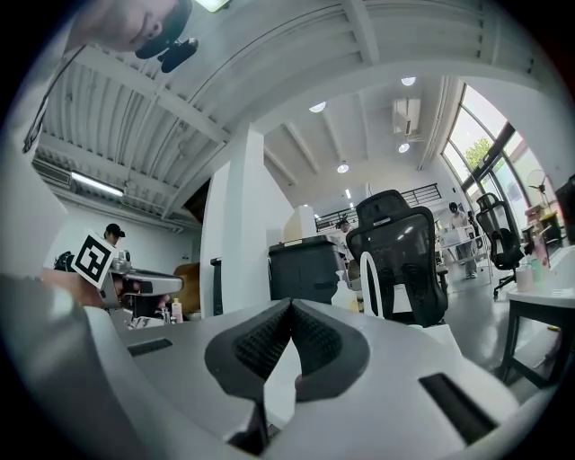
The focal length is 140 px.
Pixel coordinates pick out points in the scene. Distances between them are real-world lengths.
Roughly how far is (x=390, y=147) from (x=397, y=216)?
22.247 feet

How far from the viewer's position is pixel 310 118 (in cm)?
410.4

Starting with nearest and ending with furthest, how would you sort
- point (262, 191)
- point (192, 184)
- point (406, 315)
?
point (406, 315)
point (262, 191)
point (192, 184)

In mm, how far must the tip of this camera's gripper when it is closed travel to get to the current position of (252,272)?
771

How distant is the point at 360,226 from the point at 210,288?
65.32 inches

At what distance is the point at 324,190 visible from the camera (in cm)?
617.5

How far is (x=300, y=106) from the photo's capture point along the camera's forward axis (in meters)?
1.118

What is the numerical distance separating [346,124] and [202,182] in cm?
542.1

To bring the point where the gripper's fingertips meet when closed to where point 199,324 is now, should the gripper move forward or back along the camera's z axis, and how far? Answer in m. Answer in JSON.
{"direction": "back", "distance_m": 0.050}

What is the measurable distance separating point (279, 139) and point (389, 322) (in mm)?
6122

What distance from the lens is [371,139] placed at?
454.6cm

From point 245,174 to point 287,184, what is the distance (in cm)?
624.8

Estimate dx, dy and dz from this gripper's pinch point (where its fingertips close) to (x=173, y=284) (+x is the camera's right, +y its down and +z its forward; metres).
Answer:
(-0.199, 0.039, 0.080)

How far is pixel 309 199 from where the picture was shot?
6.445m

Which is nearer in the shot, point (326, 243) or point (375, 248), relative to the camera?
point (375, 248)

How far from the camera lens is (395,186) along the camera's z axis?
487.0 centimetres

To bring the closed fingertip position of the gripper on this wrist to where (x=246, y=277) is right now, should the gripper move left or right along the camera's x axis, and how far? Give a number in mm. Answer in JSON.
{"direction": "left", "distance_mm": 257}

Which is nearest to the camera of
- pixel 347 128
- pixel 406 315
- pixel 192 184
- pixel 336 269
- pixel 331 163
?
pixel 406 315

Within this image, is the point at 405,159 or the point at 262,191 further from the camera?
the point at 405,159

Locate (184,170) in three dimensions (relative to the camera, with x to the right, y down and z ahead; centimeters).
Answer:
(-186.1, -108.7, 189.9)

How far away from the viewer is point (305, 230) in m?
2.116

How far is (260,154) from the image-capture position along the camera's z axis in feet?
4.120

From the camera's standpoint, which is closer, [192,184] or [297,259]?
[297,259]

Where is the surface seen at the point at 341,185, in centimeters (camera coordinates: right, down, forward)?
(236.6, -216.2, 588.1)

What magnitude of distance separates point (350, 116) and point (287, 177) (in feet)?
12.632

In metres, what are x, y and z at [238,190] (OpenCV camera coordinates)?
(-0.385, -0.305, 0.942)

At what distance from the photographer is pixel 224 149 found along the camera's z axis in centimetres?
150.4
